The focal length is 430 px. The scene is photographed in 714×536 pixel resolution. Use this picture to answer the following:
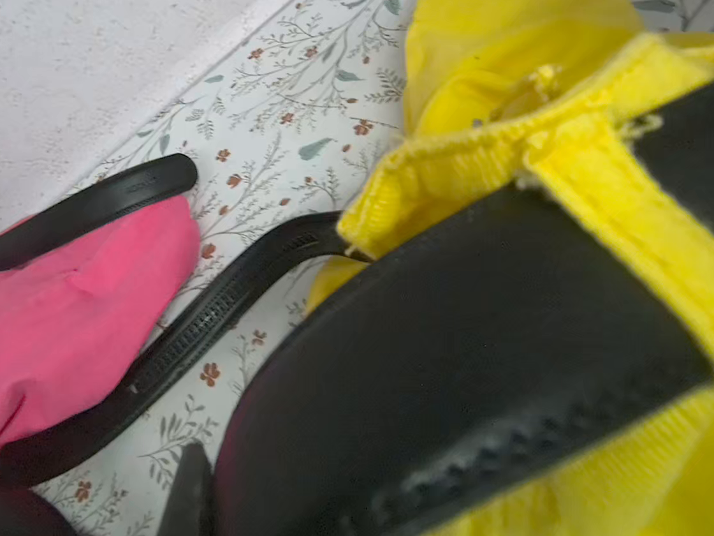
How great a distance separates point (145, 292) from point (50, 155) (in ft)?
0.995

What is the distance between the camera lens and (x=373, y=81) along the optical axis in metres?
0.407

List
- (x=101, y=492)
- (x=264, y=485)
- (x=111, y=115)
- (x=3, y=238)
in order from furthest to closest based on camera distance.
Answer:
(x=111, y=115), (x=3, y=238), (x=101, y=492), (x=264, y=485)

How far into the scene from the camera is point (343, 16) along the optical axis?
46.0cm

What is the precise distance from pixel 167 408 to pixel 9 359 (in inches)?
4.81

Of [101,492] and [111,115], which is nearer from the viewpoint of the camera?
[101,492]

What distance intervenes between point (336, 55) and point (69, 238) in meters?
0.314

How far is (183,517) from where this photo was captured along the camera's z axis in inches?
2.74

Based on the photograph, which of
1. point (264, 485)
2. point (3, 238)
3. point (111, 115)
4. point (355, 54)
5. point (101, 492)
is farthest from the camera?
point (111, 115)

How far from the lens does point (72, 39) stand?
15.48 inches

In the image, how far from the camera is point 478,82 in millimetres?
299

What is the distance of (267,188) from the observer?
38.1cm

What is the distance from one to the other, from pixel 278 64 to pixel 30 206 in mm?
368

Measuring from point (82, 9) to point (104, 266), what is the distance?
29.1 cm

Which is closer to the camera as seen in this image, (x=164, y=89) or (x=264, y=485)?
(x=264, y=485)

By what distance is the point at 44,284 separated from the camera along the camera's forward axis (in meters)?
0.300

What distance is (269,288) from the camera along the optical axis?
1.101 ft

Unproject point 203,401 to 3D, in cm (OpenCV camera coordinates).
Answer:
(-11.2, 9.2, 30.6)

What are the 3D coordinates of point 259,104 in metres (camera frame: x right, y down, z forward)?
(-0.102, -0.162, 0.433)

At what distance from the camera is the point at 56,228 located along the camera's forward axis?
322mm

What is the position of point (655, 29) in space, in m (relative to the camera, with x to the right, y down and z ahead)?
(0.197, -0.158, 0.357)

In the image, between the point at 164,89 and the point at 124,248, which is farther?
the point at 164,89

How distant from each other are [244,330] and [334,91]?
9.18 inches
